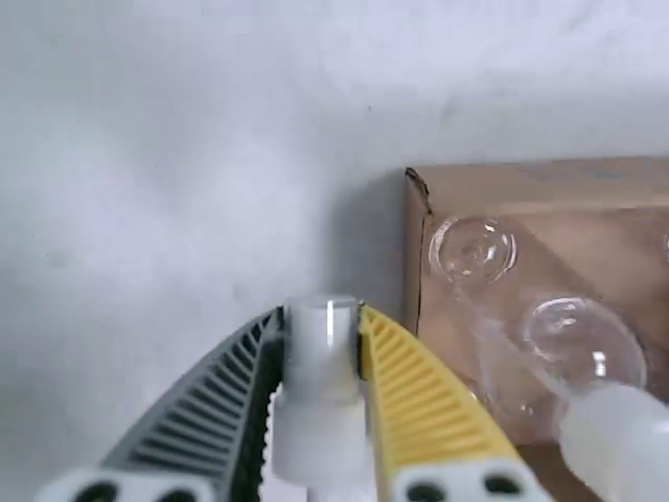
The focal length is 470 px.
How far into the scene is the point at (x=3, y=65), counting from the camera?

~17.1 centimeters

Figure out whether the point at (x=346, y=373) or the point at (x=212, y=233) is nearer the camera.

The point at (x=346, y=373)

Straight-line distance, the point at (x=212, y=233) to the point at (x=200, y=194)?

~1.7 centimeters

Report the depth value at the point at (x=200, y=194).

~19.0 centimeters

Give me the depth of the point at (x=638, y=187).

~15.7 centimeters

